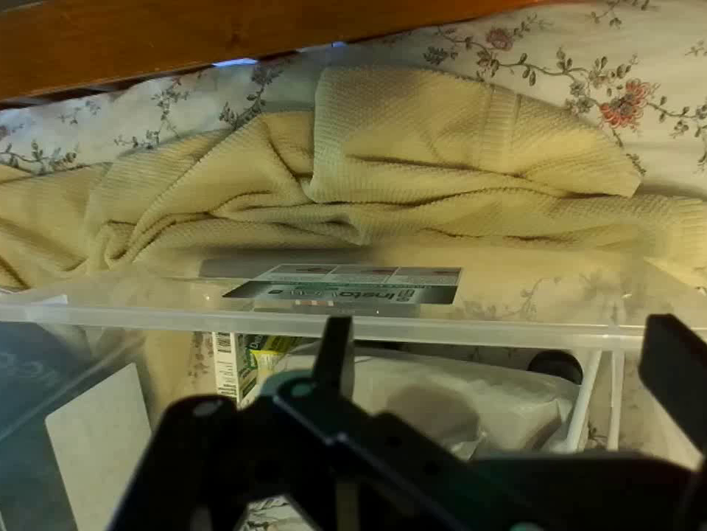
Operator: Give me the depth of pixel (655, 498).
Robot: Approximately 8.2 centimetres
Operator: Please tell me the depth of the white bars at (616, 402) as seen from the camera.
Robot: Approximately 47.0 centimetres
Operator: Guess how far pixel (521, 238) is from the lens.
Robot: Approximately 48.3 centimetres
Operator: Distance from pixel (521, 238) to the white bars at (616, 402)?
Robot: Approximately 17.1 centimetres
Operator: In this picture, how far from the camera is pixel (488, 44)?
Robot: Approximately 46.7 centimetres
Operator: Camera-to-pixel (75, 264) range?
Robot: Approximately 60.8 centimetres
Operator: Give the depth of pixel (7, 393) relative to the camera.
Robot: Approximately 43.3 centimetres
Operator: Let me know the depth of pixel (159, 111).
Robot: Approximately 59.8 centimetres
